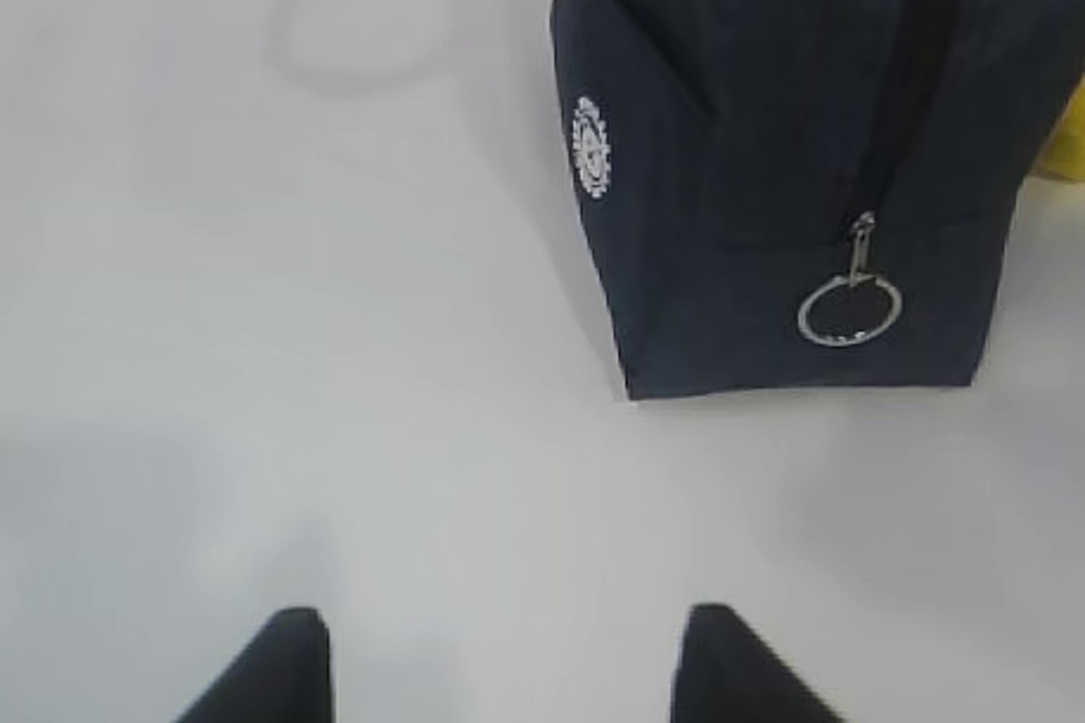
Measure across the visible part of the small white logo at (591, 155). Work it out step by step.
Actual span ≈ 3.3 cm
Edges: (591, 100), (591, 195)
Apparent span = 195 - 100 = 95 px
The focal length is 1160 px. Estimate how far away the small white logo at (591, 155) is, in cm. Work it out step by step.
Distance = focal length * actual span / apparent span = 1160 * 3.3 / 95 = 40.3 cm
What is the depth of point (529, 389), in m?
0.420
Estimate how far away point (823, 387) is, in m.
0.407
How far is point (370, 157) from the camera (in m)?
0.500
